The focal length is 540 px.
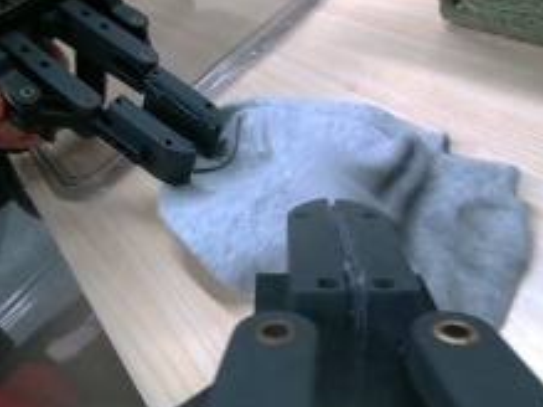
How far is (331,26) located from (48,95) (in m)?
0.149

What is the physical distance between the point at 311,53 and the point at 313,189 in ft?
0.395

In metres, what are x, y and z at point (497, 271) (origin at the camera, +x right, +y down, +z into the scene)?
(0.066, 0.020, 0.155)

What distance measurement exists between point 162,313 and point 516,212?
13.3cm

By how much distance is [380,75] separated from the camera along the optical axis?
9.49 inches

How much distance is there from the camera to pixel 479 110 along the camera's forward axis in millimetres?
202

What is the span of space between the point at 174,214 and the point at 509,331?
0.124 meters

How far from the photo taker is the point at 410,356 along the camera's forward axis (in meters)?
0.070

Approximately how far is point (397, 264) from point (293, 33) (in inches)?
9.39

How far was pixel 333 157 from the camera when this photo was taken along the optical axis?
0.183m

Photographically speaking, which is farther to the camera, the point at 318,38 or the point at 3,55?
the point at 318,38

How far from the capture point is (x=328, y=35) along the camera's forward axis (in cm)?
28.1

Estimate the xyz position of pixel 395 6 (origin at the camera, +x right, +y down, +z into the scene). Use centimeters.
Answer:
(6.3, -9.9, 27.0)

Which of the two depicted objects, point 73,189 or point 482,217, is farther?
point 73,189

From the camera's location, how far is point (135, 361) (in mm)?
202

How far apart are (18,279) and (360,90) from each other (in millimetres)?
1360

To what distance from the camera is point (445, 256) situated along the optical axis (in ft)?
0.524

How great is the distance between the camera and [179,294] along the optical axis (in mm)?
213

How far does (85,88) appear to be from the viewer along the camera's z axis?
0.705 feet

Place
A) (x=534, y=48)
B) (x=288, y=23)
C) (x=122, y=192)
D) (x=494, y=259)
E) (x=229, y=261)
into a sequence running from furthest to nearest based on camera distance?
(x=288, y=23) > (x=122, y=192) > (x=534, y=48) > (x=229, y=261) > (x=494, y=259)

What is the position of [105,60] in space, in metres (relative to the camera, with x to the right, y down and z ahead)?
(-0.074, -0.064, 0.242)

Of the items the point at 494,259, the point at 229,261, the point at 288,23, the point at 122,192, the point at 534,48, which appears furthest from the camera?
the point at 288,23

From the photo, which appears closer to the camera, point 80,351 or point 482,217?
point 482,217
